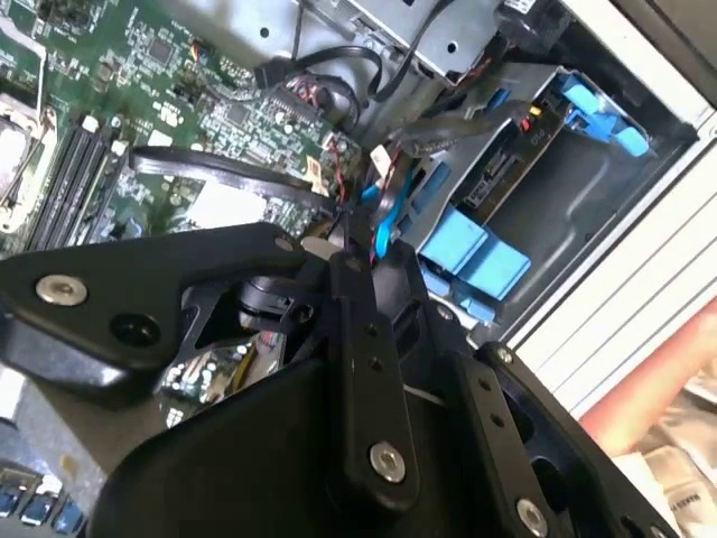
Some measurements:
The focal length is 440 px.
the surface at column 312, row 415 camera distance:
75mm
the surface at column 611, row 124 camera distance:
198mm
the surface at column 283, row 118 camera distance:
305mm
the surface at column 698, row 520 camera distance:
524mm
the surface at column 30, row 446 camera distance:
71mm
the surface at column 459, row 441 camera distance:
80mm
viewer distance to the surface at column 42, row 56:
270mm
